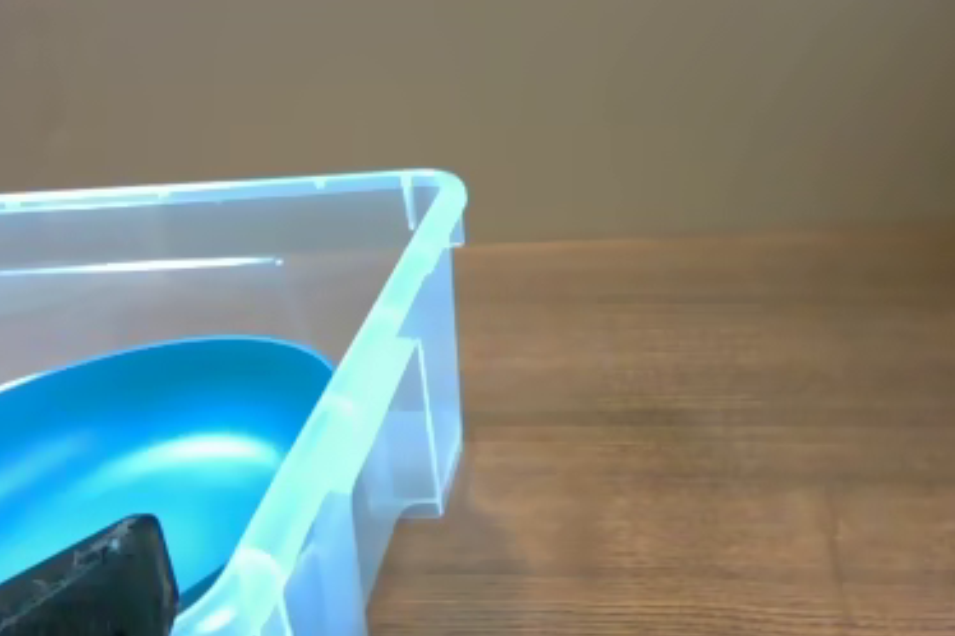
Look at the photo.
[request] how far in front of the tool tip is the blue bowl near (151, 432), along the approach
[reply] 23.5 cm
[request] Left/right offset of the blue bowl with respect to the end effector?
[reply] left: 20.1 cm
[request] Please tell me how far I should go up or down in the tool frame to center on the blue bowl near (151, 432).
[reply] down: 15.8 cm
